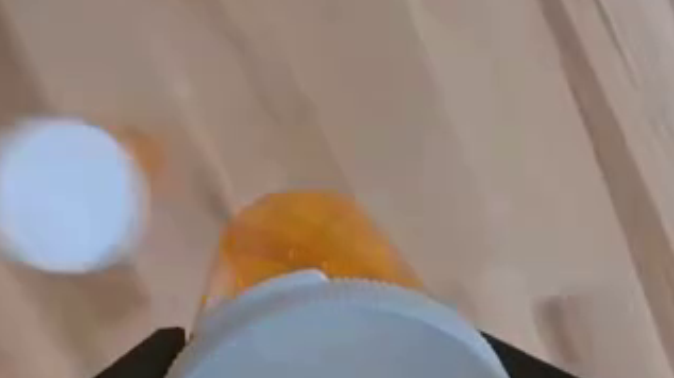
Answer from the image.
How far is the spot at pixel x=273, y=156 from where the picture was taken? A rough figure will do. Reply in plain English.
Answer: It's roughly 263 millimeters from the lens.
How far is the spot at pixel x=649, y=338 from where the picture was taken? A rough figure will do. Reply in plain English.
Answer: It's roughly 287 millimeters from the lens.
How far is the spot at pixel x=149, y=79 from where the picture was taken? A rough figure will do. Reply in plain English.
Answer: It's roughly 254 millimeters from the lens.
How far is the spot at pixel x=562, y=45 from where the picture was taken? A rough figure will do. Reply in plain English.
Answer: It's roughly 268 millimeters from the lens.
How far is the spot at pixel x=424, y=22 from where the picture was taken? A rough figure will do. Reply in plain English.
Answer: It's roughly 262 millimeters from the lens.
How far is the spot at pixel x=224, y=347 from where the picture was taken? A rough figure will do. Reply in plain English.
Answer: It's roughly 73 millimeters from the lens.
